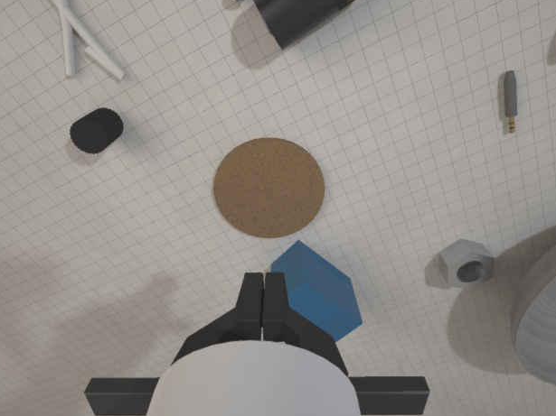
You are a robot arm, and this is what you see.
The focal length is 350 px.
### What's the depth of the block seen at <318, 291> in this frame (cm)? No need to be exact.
27 cm

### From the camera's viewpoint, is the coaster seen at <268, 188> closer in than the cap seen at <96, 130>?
no

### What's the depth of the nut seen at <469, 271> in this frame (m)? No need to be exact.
0.32 m

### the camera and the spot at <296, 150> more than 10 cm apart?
yes

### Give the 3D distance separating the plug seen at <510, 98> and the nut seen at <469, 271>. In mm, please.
154 mm

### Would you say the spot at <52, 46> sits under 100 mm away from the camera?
no

